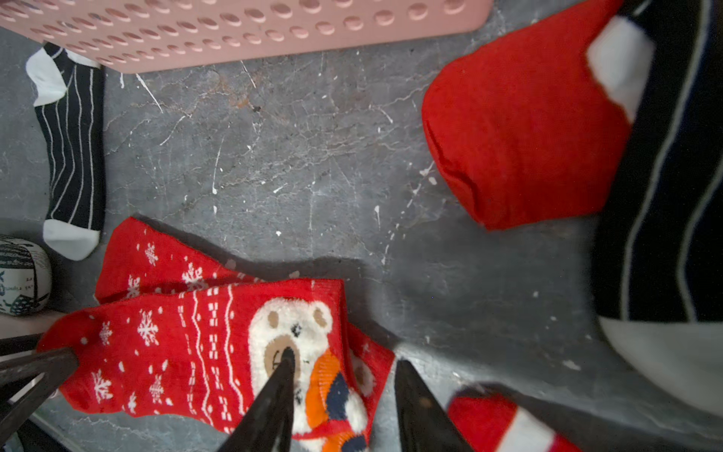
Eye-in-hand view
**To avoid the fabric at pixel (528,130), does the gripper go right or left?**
Left

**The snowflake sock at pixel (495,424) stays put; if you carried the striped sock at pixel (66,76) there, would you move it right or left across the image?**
Right

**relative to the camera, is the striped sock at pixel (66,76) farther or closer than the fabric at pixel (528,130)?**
Farther

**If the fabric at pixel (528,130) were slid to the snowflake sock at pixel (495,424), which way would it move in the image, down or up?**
Down

